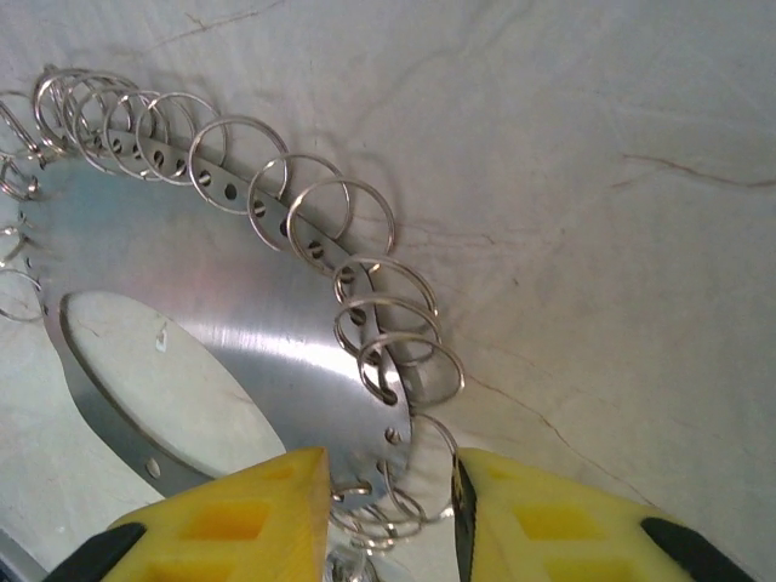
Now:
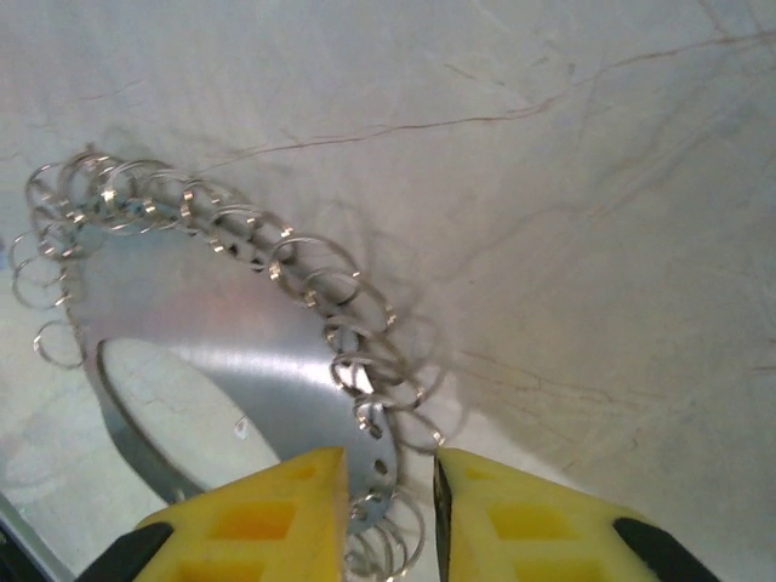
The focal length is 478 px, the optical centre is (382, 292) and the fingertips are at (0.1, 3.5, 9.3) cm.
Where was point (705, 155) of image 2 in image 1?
out of view
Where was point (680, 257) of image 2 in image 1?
[545, 85]
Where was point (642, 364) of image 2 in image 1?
[517, 200]
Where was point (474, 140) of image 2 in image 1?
out of view
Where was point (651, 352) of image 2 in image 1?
[524, 186]
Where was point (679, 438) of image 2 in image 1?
[553, 269]
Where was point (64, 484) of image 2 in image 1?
[12, 453]
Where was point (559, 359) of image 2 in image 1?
[445, 209]
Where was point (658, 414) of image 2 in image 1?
[534, 248]
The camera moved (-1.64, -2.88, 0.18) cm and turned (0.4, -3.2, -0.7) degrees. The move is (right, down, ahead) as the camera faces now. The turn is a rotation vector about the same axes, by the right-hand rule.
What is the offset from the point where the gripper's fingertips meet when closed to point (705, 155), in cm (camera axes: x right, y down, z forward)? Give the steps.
In image 1: out of view, so can't triangulate
Depth by eye: about 7.4 cm
Right of the camera = (x - centre x) * depth / focal length = (705 - 382) * 7.4 / 478 = 5.0 cm
Down from the camera = (y - centre y) * depth / focal length = (155 - 292) * 7.4 / 478 = -2.1 cm
From the fingertips = (right, down, depth) - fingertips = (5.0, -2.1, 7.4) - (0.1, 3.5, 9.3) = (4.9, -5.6, -1.9) cm
Would the fingertips close on that exact spot? no
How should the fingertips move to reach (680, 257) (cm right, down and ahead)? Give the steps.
In image 1: (545, 85)
Lens distortion: small
With the camera's turn undone = (545, 85) rotated by (-0.4, 3.2, 0.7) degrees = (577, 87)
Shift in y = 87 - 257 = -170 px
Pixels from centre = 87 - 292 = -205 px
Depth = (focal length * move down - pixels from centre * move ahead) / shift = (478 * (-2.88) - (-205) * 0.18) / (-170) = (-1376.64 - (-36.9)) / (-170) = -1339.74 / (-170) = 7.9 cm
Right of the camera = (x - centre x) * depth / focal length = (680 - 382) * 7.9 / 478 = 4.9 cm
Down from the camera = (y - centre y) * depth / focal length = (257 - 292) * 7.9 / 478 = -0.6 cm
From the fingertips = (right, down, depth) - fingertips = (4.9, -0.6, 7.9) - (0.1, 3.5, 9.3) = (4.8, -4.1, -1.4) cm
Would the fingertips close on that exact spot? no
